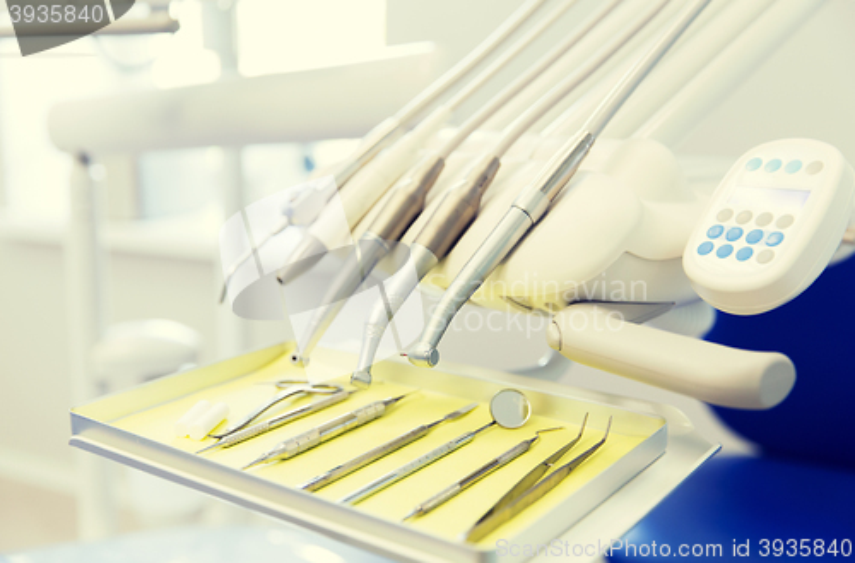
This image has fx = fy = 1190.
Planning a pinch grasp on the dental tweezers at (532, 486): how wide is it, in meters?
0.016m
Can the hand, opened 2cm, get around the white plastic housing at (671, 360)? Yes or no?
no
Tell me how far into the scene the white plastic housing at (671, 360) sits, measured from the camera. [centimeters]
76.9cm
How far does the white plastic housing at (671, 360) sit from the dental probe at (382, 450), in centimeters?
21.1cm
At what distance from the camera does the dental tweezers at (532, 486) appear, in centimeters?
77.8cm
